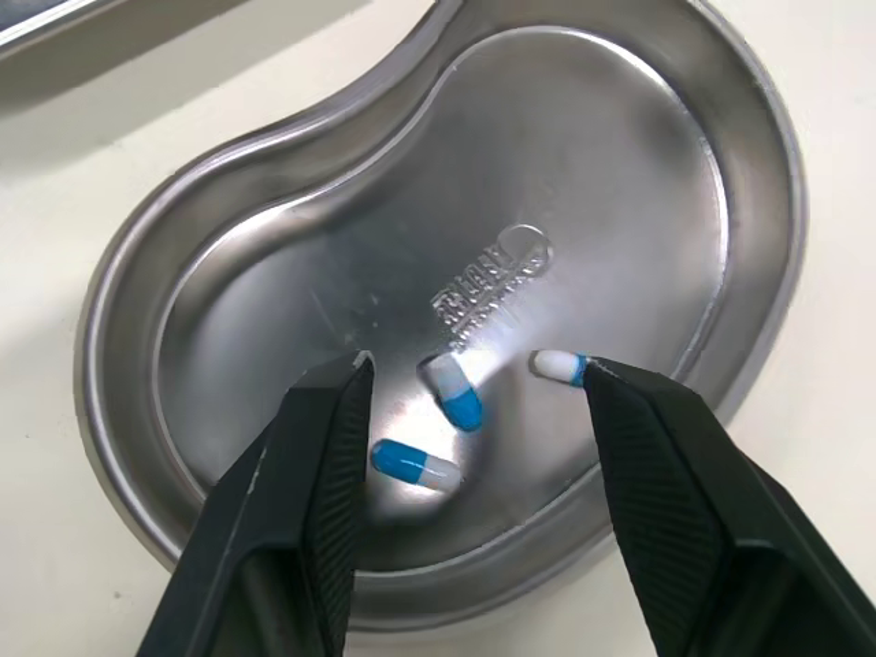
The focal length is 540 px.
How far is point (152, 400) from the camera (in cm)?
10.8
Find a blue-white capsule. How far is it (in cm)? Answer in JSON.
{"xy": [442, 372], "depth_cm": 12.4}
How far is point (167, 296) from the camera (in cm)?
11.2
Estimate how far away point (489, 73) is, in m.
0.137
